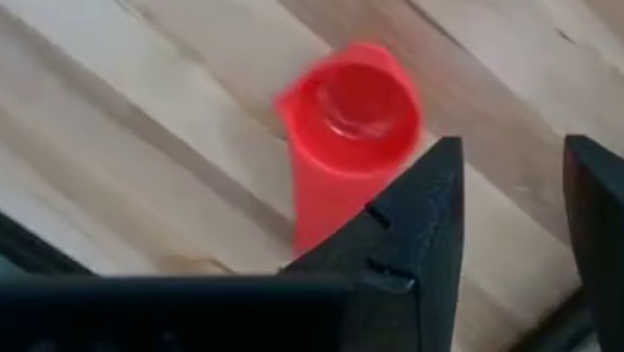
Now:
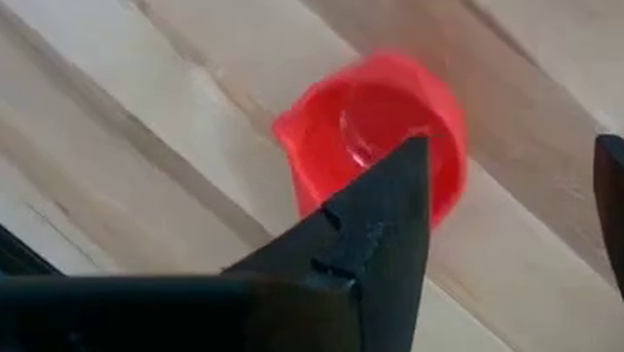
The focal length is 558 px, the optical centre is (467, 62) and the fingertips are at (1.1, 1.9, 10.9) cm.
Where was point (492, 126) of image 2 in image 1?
[433, 97]
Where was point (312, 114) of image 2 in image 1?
[305, 92]
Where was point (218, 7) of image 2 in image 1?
[215, 15]
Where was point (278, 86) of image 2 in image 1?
[267, 78]
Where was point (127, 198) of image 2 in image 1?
[132, 181]
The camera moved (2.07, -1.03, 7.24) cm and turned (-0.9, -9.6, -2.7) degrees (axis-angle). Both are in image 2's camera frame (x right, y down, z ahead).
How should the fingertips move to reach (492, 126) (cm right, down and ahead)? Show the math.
Match in image 1: (433, 97)
Lens distortion: small
Without the rotation = (433, 97) rotated by (0.9, 9.6, 2.7) degrees = (525, 89)
Disparity in y = 89 - 126 = -37 px
Pixels from centre = 89 - 62 = 27 px
Depth = (focal length × move down - pixels from centre × move ahead) / disparity = (558 × (-1.03) - 27 × 7.24) / (-37) = (-574.74 - 195.48) / (-37) = -770.22 / (-37) = 20.8 cm
Right of the camera = (x - centre x) × depth / focal length = (492 - 467) × 20.8 / 558 = 0.9 cm
Down from the camera = (y - centre y) × depth / focal length = (126 - 62) × 20.8 / 558 = 2.4 cm
From the fingertips = (right, down, depth) - fingertips = (0.9, 2.4, 20.8) - (1.1, 1.9, 10.9) = (-0.2, 0.5, 9.9) cm
Between the fingers? no
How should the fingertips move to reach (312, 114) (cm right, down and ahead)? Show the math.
Match in image 1: (305, 92)
Lens distortion: small
Without the rotation = (305, 92) rotated by (0.9, 9.6, 2.7) degrees = (402, 77)
Disparity in x = 402 - 312 = 90 px
Pixels from centre = 402 - 467 = -65 px
Depth = (focal length × move right - pixels from centre × move ahead) / disparity = (558 × 2.07 - (-65) × 7.24) / 90 = (1155.06 - (-470.6)) / 90 = 1625.66 / 90 = 18.1 cm
Right of the camera = (x - centre x) × depth / focal length = (312 - 467) × 18.1 / 558 = -5.0 cm
Down from the camera = (y - centre y) × depth / focal length = (114 - 62) × 18.1 / 558 = 1.7 cm
From the fingertips = (right, down, depth) - fingertips = (-5.0, 1.7, 18.1) - (1.1, 1.9, 10.9) = (-6.1, -0.2, 7.2) cm
Between the fingers? no
